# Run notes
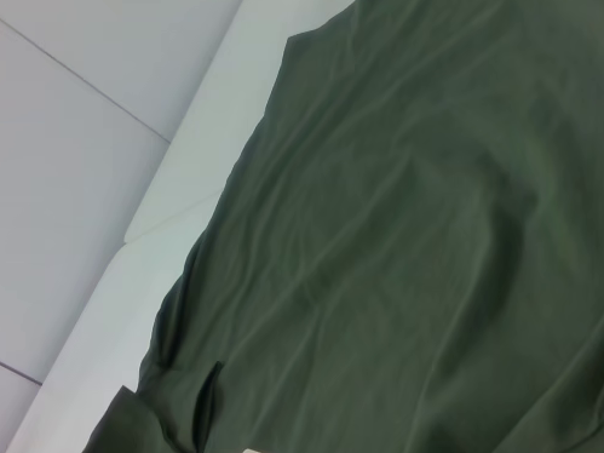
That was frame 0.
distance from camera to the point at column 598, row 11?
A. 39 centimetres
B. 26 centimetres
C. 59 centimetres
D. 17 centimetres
A
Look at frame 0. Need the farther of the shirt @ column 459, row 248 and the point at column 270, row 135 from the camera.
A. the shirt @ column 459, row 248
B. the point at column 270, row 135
B
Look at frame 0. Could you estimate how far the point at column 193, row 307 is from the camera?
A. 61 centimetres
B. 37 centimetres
A
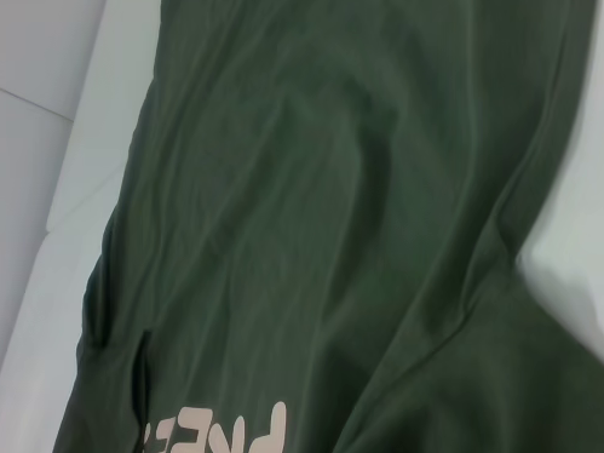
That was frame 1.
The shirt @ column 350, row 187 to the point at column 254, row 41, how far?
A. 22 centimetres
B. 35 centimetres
A
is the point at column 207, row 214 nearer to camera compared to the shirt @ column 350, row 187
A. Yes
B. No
B
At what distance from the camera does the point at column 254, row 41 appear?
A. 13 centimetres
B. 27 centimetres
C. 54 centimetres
C
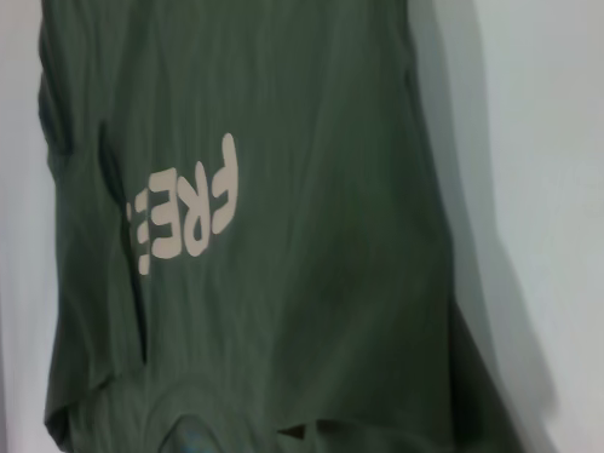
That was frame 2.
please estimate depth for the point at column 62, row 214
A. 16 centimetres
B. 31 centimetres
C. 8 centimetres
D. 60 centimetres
D
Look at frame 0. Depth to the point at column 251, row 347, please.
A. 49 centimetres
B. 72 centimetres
A
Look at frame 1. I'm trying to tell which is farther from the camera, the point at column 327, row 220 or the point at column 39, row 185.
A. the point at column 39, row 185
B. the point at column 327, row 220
A
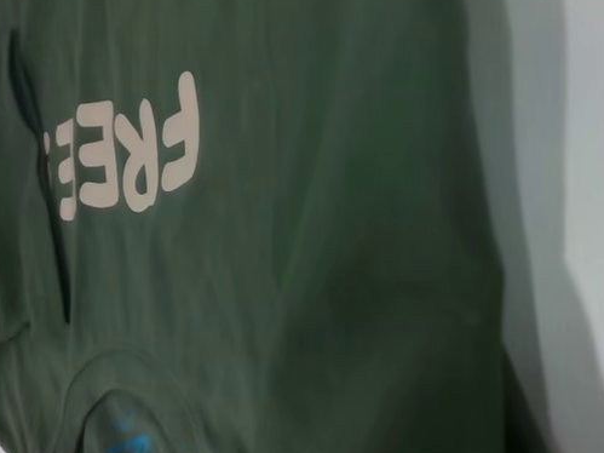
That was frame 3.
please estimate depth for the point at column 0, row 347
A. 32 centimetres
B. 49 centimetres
B
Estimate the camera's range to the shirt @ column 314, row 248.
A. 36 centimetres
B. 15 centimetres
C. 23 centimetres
C
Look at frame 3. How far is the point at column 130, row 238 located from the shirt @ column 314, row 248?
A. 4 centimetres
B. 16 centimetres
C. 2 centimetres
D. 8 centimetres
B
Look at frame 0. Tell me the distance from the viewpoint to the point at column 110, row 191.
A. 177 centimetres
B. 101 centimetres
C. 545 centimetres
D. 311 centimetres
B
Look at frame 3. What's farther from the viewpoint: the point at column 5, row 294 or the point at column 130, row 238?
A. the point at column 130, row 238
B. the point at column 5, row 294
B
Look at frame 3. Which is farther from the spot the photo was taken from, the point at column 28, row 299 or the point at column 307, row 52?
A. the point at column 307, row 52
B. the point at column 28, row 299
B
